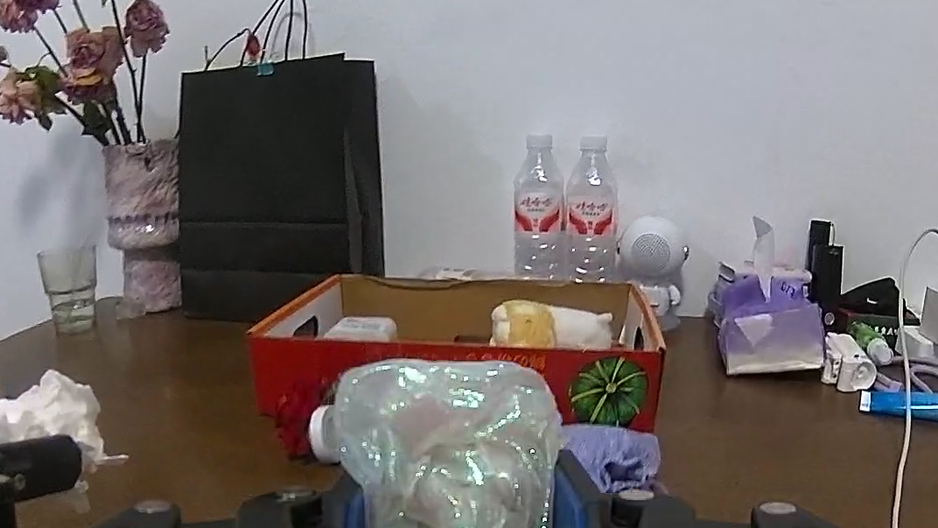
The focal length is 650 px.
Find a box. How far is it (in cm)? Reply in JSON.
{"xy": [443, 318], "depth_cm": 70.9}
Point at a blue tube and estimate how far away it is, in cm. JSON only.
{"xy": [928, 405], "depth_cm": 46.6}
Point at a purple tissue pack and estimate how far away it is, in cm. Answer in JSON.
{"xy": [763, 334], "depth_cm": 57.1}
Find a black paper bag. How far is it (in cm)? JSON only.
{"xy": [277, 152], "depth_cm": 74.8}
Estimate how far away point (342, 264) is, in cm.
76.0
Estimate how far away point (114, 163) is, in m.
0.781
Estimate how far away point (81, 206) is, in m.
0.958
